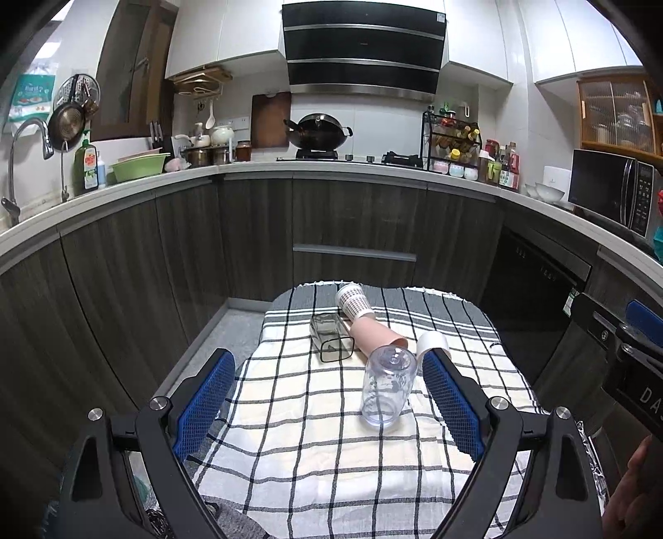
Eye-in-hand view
Relative to the camera, the surface at (x=328, y=86) sits at a depth of 48 inches.
The distance between the camera and the surface at (x=209, y=247) comes out to 44 inches.
The surface at (x=387, y=375) sits 12 inches from the camera.
The surface at (x=322, y=157) lies at roughly 48 inches from the camera.
